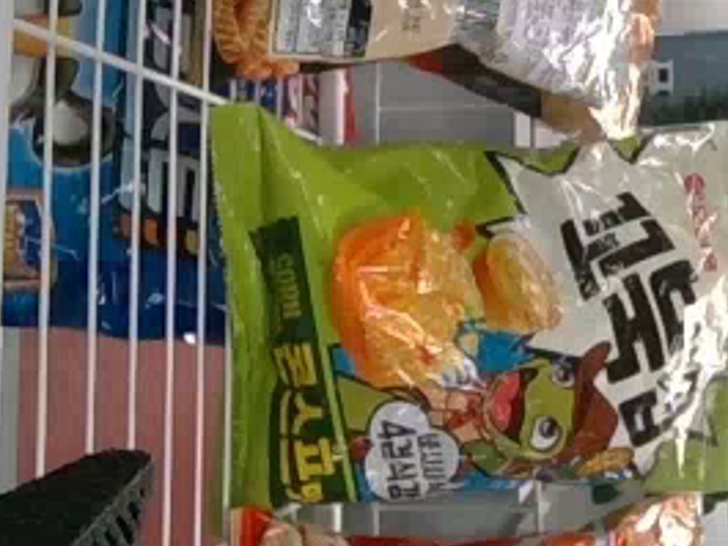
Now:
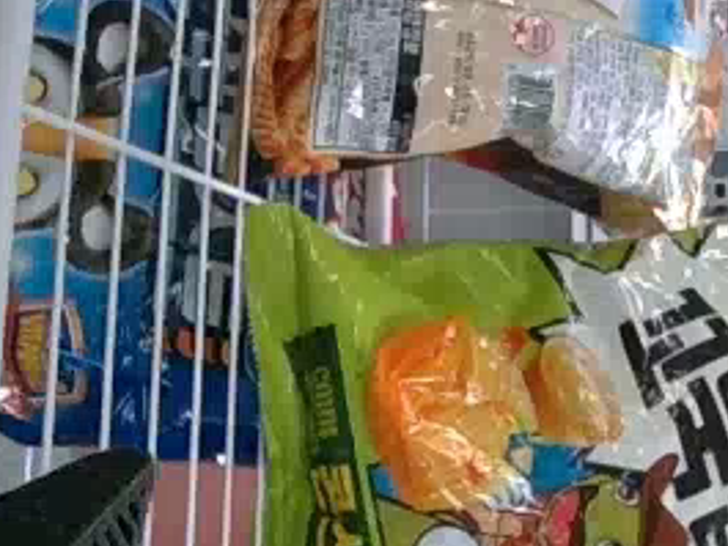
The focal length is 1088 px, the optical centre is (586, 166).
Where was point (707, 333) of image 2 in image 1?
[641, 233]
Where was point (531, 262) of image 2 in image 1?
[481, 164]
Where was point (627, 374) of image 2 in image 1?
[566, 269]
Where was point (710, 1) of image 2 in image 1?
out of view
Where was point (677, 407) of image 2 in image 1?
[611, 299]
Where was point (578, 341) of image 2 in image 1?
[522, 237]
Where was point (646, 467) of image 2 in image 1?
[582, 353]
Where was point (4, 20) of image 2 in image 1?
out of view
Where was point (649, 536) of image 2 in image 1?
[582, 414]
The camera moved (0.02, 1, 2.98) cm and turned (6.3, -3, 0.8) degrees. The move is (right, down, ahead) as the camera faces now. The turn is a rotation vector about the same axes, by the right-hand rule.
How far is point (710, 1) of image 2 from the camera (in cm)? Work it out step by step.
In image 1: out of view, so can't triangulate
Depth ≈ 46.2 cm
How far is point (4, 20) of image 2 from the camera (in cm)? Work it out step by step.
In image 1: out of view, so can't triangulate
Depth ≈ 24.7 cm
